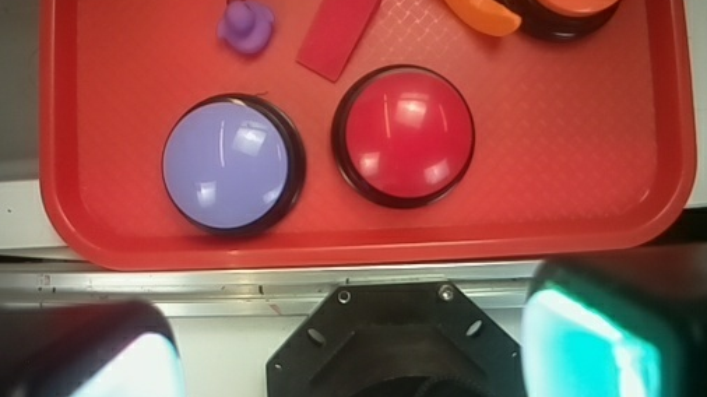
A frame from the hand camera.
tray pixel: (604, 186)
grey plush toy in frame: no
